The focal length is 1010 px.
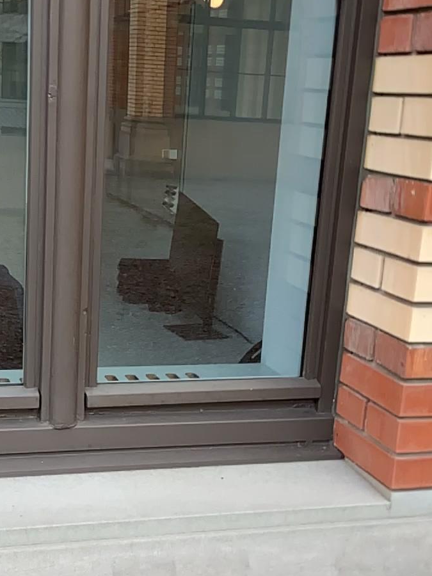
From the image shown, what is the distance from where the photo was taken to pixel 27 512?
1.68 meters

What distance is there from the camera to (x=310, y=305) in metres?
2.07

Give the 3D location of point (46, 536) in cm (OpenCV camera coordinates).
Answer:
(-28, 41, 166)

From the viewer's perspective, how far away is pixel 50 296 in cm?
181

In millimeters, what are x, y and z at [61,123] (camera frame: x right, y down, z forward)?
(-271, -287, 1784)

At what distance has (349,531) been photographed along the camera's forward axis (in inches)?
71.8

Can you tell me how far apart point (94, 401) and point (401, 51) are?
2.75 ft

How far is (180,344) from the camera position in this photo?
3763 mm

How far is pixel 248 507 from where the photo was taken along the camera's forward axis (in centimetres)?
181

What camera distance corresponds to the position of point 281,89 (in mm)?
3487

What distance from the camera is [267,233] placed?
3.55 m

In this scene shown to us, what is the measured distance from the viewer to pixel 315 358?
208 cm

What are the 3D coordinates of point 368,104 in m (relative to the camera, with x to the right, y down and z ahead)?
(0.27, -0.33, 1.87)
